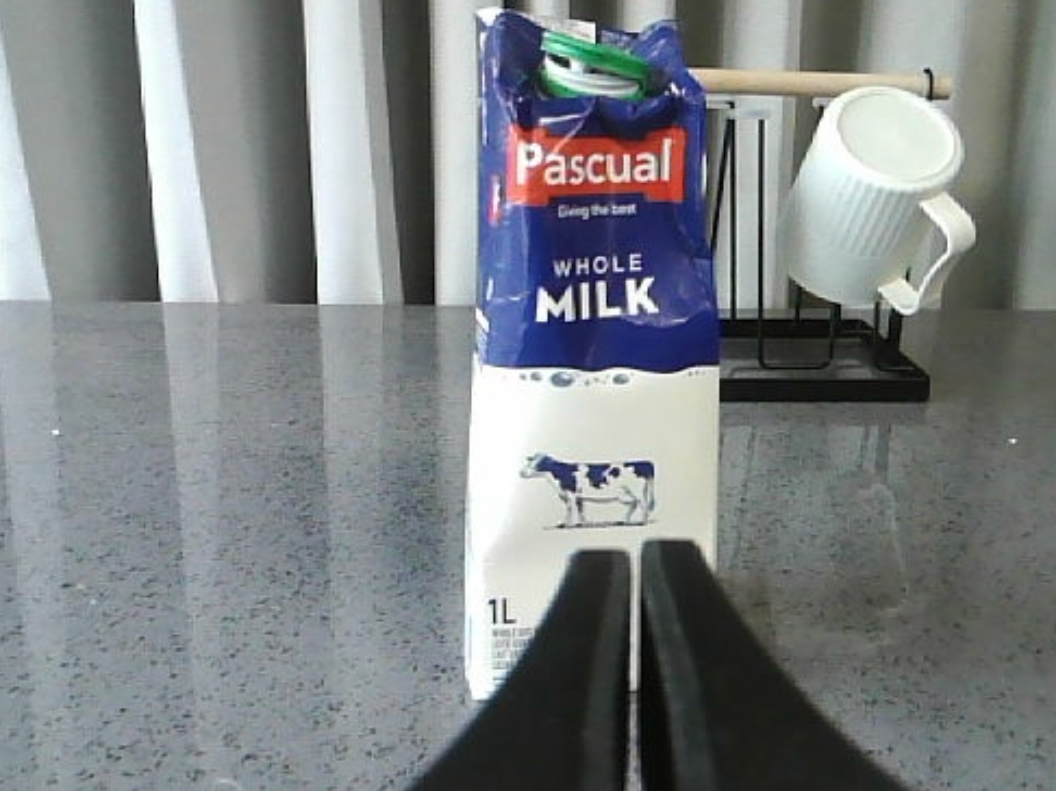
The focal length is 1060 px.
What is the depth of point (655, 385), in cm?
30.0
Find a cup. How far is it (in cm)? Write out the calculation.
Position in the image: (883, 157)
Opposite edges: (845, 304), (929, 104)
Size in the image = √((929 − 845)² + (304 − 104)²) = 217 px
Physical size ≈ 11.7 cm
Distance = focal length × physical size ÷ size in the image = 1060 × 11.7 ÷ 217 = 57.2 cm
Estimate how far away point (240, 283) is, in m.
0.76
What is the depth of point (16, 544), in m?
0.42
